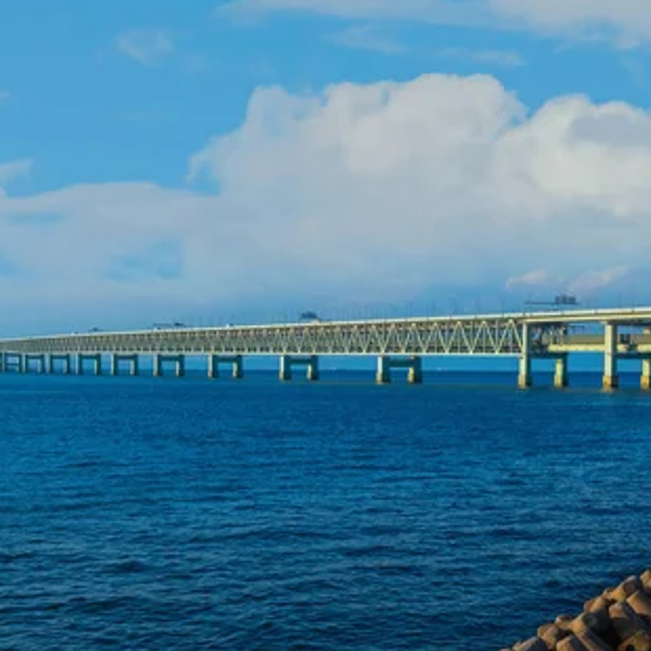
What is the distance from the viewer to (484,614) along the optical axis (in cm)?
2443

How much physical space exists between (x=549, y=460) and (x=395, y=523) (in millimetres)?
22930

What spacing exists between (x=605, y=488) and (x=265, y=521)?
1742cm

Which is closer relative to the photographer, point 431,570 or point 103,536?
point 431,570

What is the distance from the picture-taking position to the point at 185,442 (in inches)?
2752

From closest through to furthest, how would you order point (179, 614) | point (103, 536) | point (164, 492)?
point (179, 614)
point (103, 536)
point (164, 492)

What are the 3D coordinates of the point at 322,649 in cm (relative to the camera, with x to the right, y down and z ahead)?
(-2, 675, 2183)

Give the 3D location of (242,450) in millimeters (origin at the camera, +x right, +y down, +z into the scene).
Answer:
(-4969, 7609, 63570)

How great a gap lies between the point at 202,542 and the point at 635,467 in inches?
1148

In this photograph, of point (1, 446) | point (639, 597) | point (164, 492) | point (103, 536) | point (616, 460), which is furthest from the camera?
point (1, 446)

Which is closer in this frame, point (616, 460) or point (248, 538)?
point (248, 538)

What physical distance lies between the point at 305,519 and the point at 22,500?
13.3 meters

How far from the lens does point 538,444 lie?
67.3m

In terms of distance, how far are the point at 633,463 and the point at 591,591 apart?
102ft

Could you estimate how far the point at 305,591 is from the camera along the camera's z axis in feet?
86.7

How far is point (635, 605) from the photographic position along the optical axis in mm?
19491

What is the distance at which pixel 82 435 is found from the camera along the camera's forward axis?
77137 millimetres

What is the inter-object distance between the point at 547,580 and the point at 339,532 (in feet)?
29.1

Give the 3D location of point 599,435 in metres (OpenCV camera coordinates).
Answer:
(20.16, 8.14, 73.95)

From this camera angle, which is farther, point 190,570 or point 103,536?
point 103,536

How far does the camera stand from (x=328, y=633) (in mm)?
22904

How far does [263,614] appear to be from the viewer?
80.0 ft

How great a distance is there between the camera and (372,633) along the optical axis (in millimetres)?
22899
